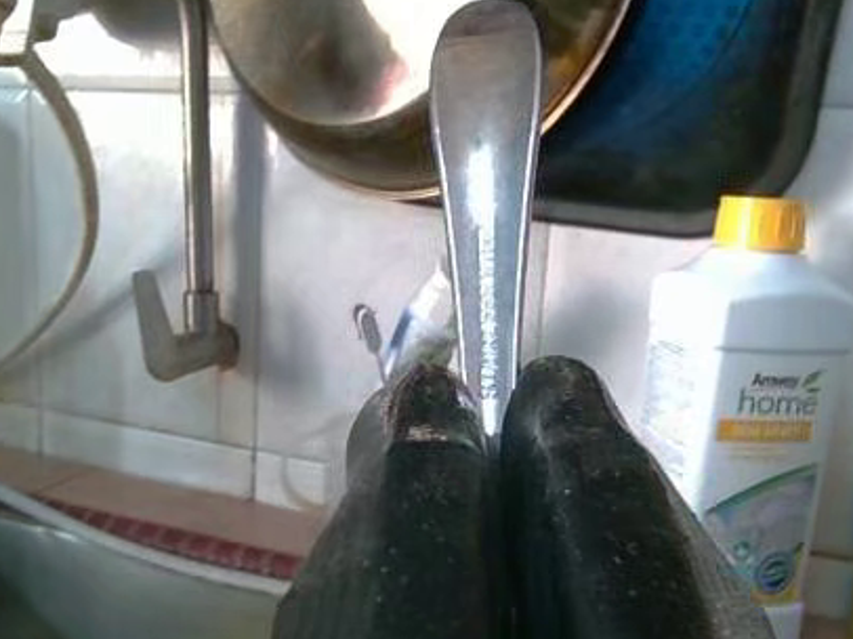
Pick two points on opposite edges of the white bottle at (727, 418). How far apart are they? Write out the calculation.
Real size ≈ 8.5 cm
Opposite edges: (643, 403), (828, 437)
Apparent size = √((828 − 643)² + (437 − 403)²) = 188 px
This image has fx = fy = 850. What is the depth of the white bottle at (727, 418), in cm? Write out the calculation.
Depth = focal length × real size / apparent size = 850 × 8.5 / 188 = 38.4 cm
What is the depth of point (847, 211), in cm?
43.6
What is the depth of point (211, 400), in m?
0.594
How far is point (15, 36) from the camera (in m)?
0.348
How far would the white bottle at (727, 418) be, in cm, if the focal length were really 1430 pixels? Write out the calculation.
Depth = focal length × real size / apparent size = 1430 × 8.5 / 188 = 64.7 cm
